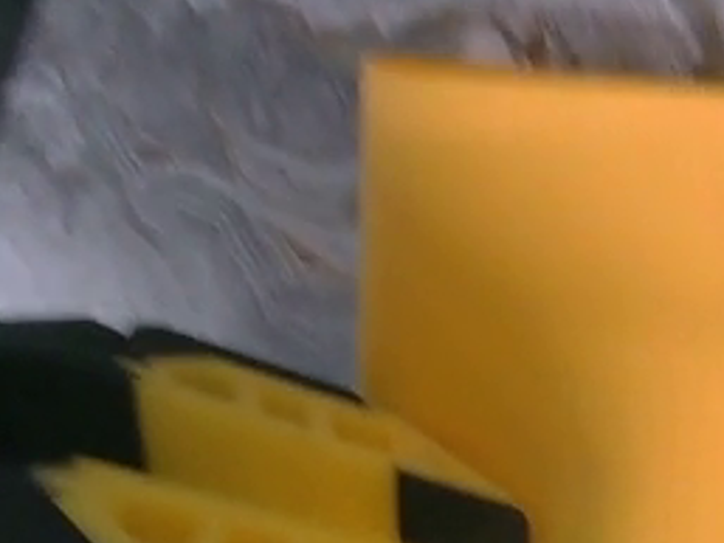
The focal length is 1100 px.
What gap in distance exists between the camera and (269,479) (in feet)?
0.536

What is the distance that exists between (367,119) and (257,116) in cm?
3.3

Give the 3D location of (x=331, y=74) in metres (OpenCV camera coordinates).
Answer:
(-0.005, -0.034, 0.199)

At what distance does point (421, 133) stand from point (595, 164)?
0.036 metres

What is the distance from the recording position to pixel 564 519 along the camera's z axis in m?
0.162

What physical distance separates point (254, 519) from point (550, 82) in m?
0.074

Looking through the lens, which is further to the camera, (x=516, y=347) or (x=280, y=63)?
(x=280, y=63)

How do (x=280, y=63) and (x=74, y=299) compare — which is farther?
(x=74, y=299)

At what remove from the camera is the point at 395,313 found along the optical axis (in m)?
0.186

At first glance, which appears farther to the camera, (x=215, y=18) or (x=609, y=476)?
(x=215, y=18)

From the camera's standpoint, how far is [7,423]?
0.164m

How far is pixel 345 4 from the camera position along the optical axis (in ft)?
0.641

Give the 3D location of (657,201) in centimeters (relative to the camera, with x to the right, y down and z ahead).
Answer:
(4.0, -1.0, 14.6)

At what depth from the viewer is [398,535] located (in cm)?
16.4

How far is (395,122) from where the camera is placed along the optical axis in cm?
18.4

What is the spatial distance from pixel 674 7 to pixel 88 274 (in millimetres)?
165

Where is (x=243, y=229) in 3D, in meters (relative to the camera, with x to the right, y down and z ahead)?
(-0.022, -0.008, 0.221)

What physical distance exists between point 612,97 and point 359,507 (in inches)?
2.75

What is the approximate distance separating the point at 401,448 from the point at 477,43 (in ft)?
0.208

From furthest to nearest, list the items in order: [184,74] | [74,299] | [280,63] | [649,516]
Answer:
1. [74,299]
2. [184,74]
3. [280,63]
4. [649,516]

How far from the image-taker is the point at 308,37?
0.666 ft

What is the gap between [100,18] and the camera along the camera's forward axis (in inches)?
10.13

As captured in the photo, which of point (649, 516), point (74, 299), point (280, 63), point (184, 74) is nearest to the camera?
point (649, 516)
